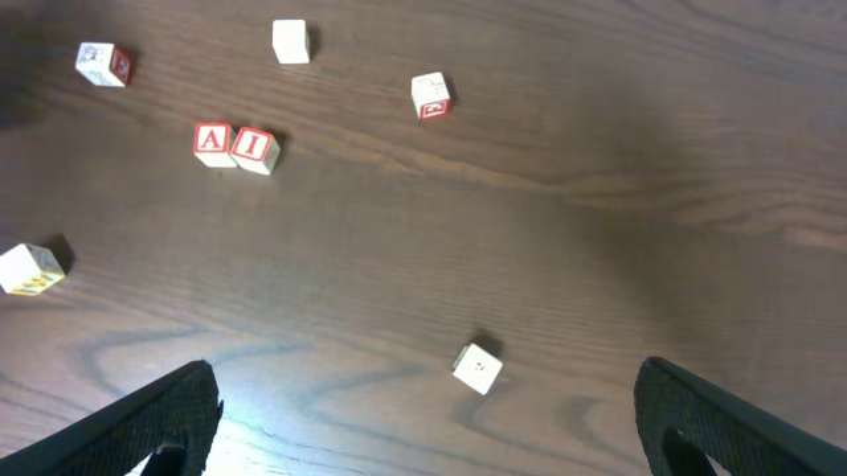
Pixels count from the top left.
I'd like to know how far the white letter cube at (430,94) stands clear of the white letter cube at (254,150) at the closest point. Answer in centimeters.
13.6
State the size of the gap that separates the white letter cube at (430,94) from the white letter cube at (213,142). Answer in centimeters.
17.1
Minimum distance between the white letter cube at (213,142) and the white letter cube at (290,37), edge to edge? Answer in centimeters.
9.0
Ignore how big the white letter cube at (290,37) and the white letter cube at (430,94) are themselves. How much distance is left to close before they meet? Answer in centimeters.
10.9
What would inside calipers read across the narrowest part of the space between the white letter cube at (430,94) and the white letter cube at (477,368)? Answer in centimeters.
22.5
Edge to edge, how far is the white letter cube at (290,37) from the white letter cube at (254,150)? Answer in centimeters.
8.8
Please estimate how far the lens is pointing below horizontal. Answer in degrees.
76
